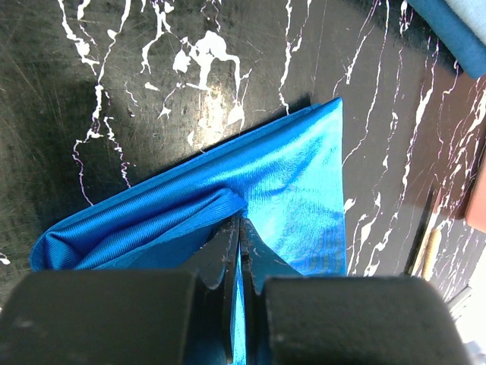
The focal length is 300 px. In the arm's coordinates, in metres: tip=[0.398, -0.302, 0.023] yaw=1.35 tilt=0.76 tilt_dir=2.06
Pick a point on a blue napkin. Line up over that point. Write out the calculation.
Blue napkin: at (466, 47)
Where the gripper would land: (229, 215)
Error right in the picture ~ 0.185 m
Error up in the picture ~ 0.087 m
Picture right, in the arm's axes = (cos(yaw), sin(yaw)) = (cos(1.35), sin(1.35)) = (0.219, 0.976)
Picture up, in the arm's axes = (-sin(yaw), cos(yaw)) = (-0.976, 0.219)
Move = error right * picture right + error up * picture up = 0.185 * (0.219, 0.976) + 0.087 * (-0.976, 0.219) = (-0.044, 0.200) m
Target = tip + move = (0.398, -0.302) + (-0.044, 0.200) = (0.354, -0.102) m
Length of the move = sqrt((-0.044)**2 + 0.200**2) = 0.205 m
Lined up already (within 0.02 m)? 0.205 >= 0.02, so no
